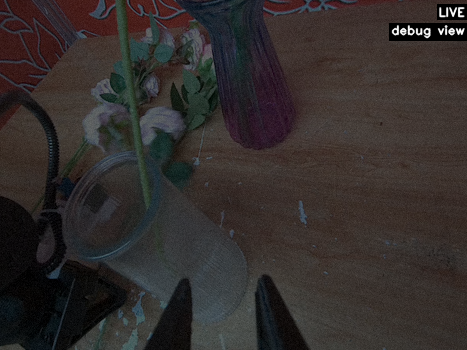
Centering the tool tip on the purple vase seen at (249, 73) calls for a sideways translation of 3.1 cm right.
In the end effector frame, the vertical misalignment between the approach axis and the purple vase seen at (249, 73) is 1.2 cm up.
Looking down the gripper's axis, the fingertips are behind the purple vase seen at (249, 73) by 24.2 cm.
